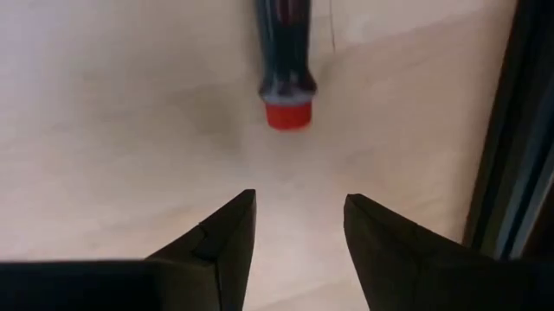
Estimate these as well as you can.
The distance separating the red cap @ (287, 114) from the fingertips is 0.036 m.
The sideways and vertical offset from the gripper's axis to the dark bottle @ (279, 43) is 0.009 m to the left and 0.057 m up.
